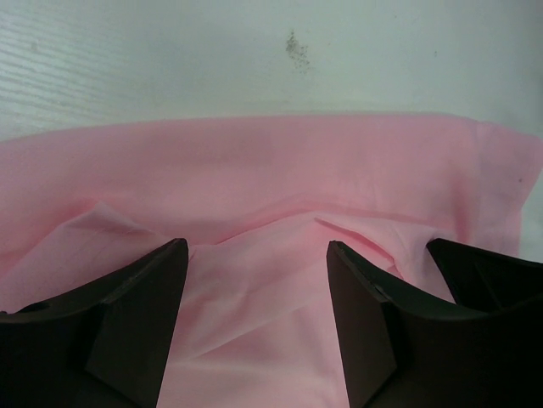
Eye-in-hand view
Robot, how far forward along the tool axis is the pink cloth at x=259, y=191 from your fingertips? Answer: 4.5 cm
